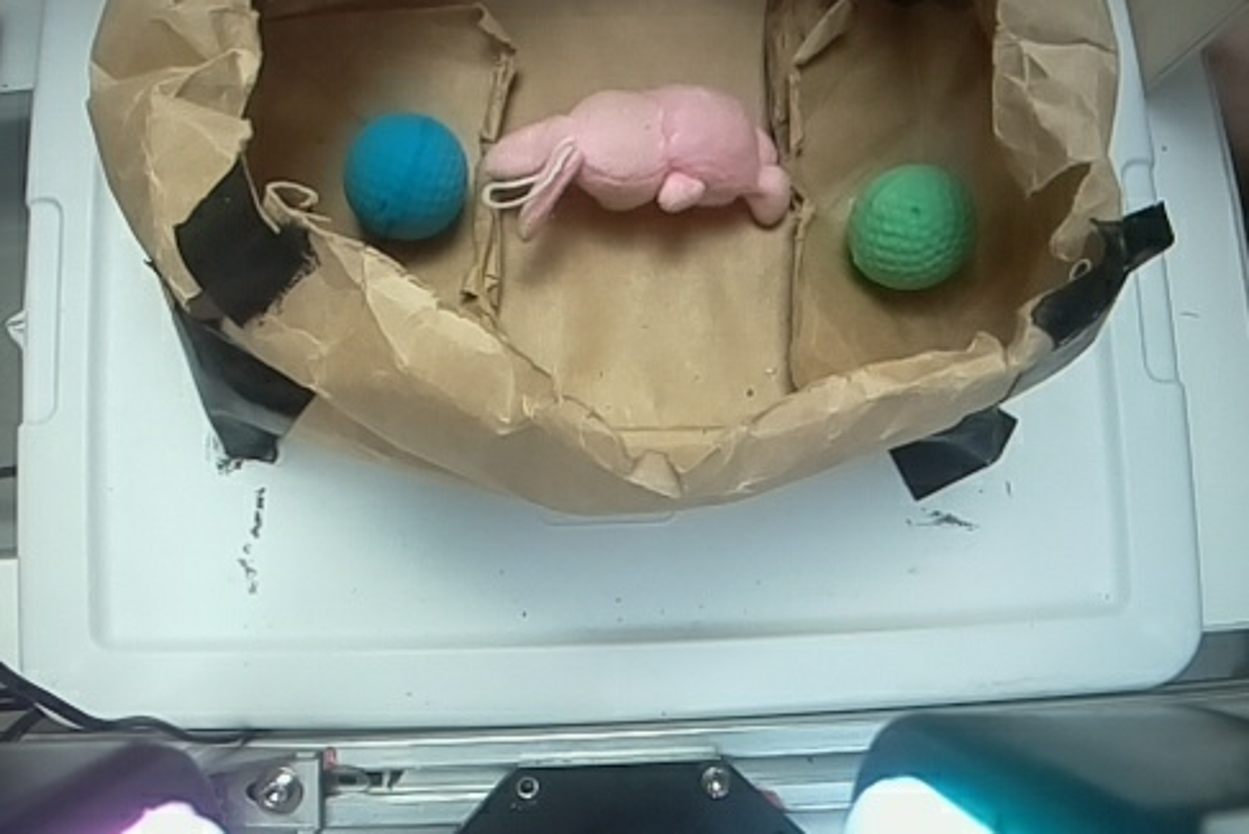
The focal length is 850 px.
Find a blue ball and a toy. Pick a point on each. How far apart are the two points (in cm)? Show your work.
Blue ball: pixel (406, 173), depth ≈ 26.9 cm
Toy: pixel (655, 150), depth ≈ 26.4 cm
Offset in the image plane ≈ 7.9 cm
Depth offset = 26.9 − 26.4 = 0.5 cm
Distance = √(offset in the image plane² + depth offset²) = √(7.9² + 0.5²) = 7.9 cm
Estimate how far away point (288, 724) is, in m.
0.29
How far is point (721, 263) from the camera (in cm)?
29.2
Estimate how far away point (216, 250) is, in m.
0.18
